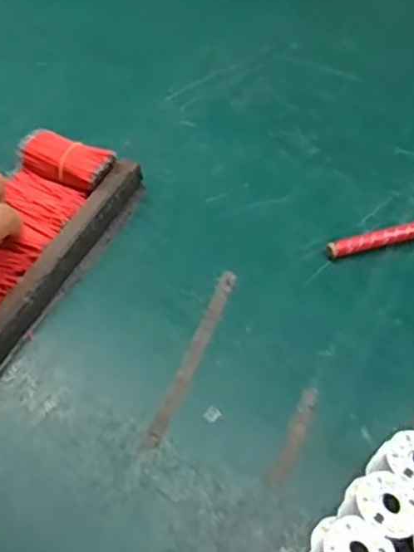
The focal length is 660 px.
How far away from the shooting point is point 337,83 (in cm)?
63.3

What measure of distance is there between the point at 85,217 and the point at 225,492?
203 mm

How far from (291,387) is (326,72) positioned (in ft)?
1.162

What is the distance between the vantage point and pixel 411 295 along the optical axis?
1.572 ft

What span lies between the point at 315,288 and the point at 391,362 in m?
0.069

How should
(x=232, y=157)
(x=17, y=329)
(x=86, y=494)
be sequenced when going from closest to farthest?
1. (x=86, y=494)
2. (x=17, y=329)
3. (x=232, y=157)

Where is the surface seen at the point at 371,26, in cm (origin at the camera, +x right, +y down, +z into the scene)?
(17.7, -27.0, 71.3)

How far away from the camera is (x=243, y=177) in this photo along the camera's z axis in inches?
21.18

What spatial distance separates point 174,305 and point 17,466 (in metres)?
0.143

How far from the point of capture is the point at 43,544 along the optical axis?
0.347m

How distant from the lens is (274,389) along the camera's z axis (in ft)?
1.372

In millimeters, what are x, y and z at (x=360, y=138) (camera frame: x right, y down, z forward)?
(133, -122, 587)

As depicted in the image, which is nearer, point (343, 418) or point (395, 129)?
point (343, 418)

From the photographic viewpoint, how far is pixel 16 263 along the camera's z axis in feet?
1.451

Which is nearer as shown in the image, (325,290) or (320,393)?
(320,393)

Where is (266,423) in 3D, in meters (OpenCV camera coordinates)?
(0.033, 0.085, 0.404)

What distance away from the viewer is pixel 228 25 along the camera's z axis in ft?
2.305

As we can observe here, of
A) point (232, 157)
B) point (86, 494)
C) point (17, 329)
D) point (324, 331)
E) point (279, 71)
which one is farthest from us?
point (279, 71)

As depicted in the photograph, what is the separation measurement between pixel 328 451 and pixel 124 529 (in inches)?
4.82

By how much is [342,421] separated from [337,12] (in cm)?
50.4

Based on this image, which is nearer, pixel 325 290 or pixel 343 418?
pixel 343 418

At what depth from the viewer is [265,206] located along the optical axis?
0.518 m

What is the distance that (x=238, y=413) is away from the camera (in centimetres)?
40.6
